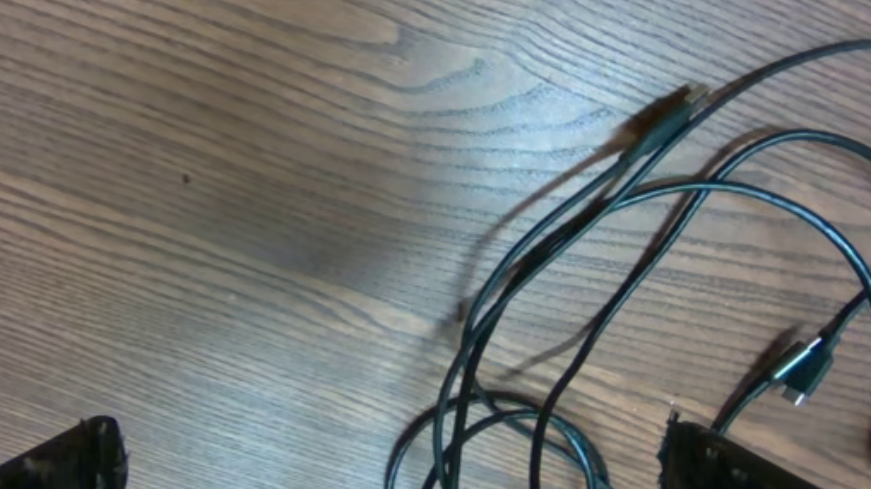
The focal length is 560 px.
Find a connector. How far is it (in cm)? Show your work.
Location: (805, 361)
Endpoints: (782, 394), (822, 338)
Size in pixels = √((822 - 782)² + (394 - 338)²) = 69 px
True size ≈ 3.5 cm
Distance = focal length · true size / size in pixels = 560 · 3.5 / 69 = 28.4 cm
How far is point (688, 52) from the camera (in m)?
0.245
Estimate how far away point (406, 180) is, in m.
0.257
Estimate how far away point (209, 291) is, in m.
0.268
